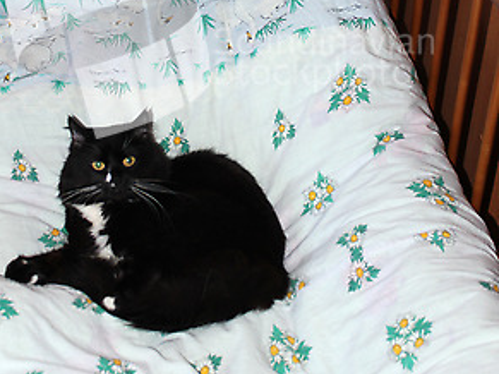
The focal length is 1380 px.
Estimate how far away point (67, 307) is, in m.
1.56
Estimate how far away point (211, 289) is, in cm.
157.8
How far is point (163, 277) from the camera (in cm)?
158.5
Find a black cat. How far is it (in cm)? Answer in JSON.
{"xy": [160, 234], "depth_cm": 164.2}
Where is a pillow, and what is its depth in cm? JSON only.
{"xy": [148, 0], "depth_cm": 196.7}
